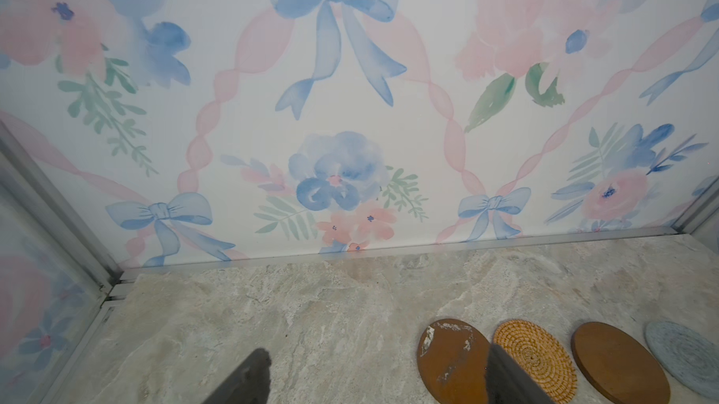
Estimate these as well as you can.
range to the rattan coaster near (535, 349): 37.9 centimeters
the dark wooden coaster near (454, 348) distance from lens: 36.7 centimeters
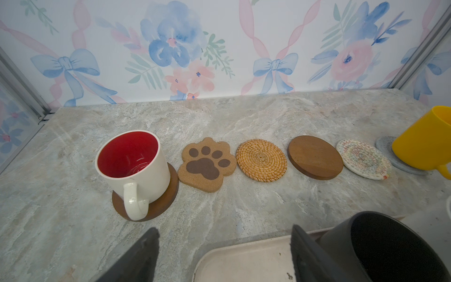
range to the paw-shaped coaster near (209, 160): 32.5 centimeters
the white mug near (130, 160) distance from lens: 26.5 centimeters
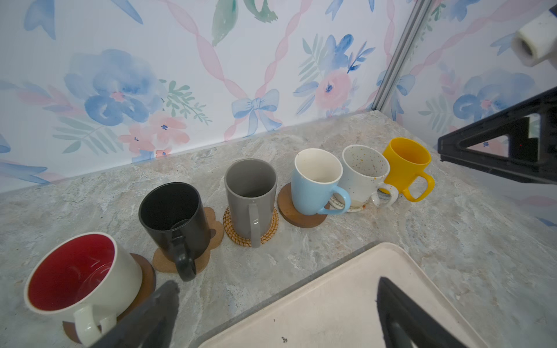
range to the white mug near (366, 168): 42.4 centimeters
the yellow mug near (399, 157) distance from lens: 38.3 centimeters
